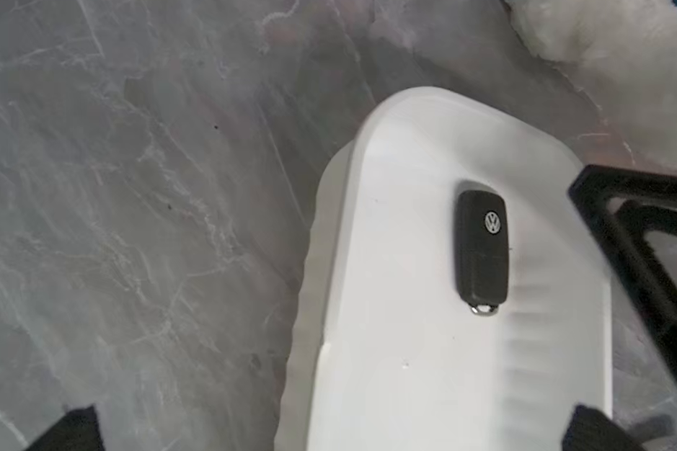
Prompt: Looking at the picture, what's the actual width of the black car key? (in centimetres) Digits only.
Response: 3.4

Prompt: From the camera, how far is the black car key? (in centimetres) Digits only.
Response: 28.5

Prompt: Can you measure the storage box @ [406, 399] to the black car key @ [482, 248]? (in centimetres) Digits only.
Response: 9.0

